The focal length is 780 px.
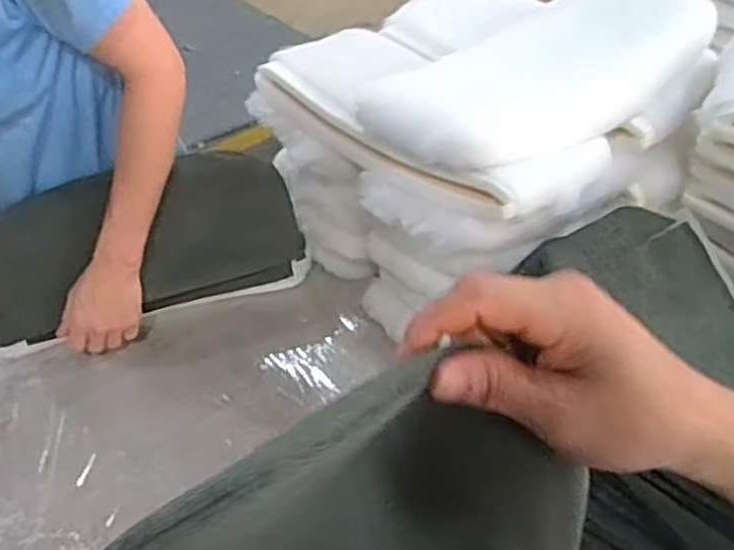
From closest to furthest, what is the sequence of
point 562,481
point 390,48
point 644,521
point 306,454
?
point 306,454 < point 562,481 < point 644,521 < point 390,48

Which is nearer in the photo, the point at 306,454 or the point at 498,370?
the point at 306,454

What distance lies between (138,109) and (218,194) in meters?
0.162

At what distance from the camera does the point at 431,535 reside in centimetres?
36.2

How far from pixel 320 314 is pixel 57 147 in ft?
1.386

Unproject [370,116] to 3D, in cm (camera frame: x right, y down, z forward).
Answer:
(0.4, -18.1, 89.5)

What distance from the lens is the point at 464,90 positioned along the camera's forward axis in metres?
1.027

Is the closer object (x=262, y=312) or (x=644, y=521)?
(x=644, y=521)

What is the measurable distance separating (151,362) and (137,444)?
0.455 ft

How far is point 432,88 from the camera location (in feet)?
3.404

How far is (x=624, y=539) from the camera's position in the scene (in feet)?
2.459

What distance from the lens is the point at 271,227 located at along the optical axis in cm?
111.0

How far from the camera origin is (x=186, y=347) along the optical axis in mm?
1116

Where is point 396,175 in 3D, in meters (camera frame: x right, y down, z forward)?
(0.034, -0.116, 0.903)

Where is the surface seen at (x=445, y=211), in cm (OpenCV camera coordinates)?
(8.7, -7.0, 86.0)

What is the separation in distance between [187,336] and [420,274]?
378 mm

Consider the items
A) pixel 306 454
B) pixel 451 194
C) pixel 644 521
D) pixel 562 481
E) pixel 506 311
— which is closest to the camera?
pixel 306 454

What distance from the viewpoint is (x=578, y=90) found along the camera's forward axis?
0.998 meters

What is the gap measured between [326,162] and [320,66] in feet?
0.510

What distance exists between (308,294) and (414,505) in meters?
0.833

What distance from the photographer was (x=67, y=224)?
3.344ft

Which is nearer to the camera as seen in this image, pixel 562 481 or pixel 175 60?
pixel 562 481

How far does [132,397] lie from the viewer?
3.423ft
